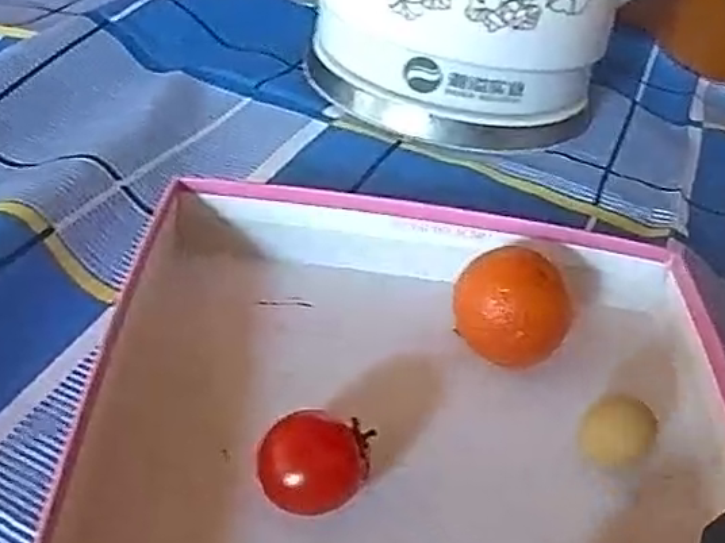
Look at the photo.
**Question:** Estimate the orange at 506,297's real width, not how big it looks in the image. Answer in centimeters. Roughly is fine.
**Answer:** 4 cm

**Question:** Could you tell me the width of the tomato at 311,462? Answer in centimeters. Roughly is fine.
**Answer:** 3 cm

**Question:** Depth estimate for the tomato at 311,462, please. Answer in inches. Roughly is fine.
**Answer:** 8 in

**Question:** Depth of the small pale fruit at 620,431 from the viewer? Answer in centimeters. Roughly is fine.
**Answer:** 24 cm

